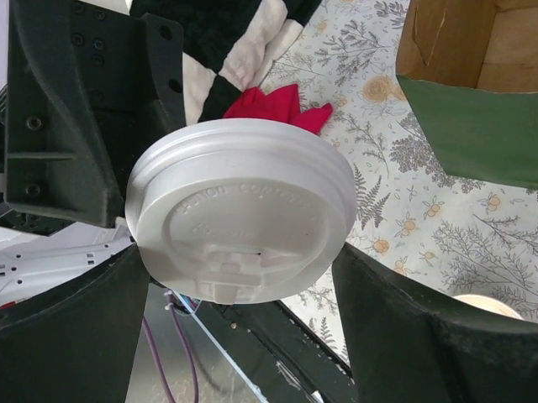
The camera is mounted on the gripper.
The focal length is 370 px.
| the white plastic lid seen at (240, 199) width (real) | 7.6 cm |
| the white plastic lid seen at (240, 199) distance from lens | 10.9 cm |
